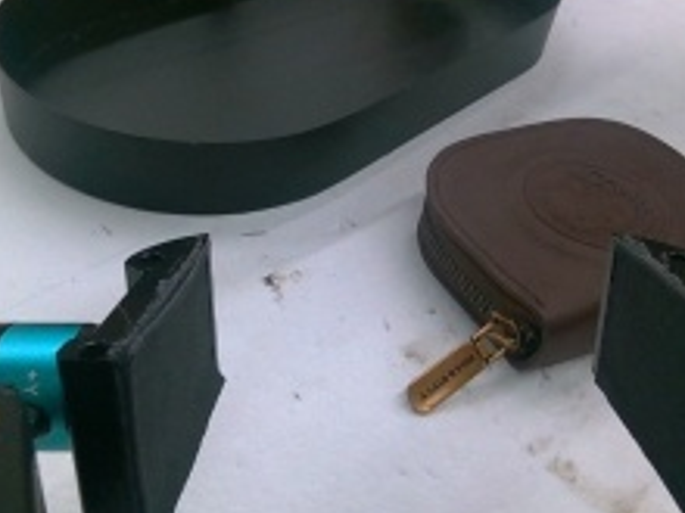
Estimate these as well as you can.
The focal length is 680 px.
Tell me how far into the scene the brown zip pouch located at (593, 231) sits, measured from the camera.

0.212 m

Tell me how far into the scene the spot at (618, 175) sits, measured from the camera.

0.236 m

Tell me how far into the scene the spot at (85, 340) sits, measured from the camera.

0.079 m

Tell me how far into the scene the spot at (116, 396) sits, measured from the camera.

0.075 m

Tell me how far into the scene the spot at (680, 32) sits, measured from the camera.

0.408 m

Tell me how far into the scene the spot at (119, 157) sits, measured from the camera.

0.218 m

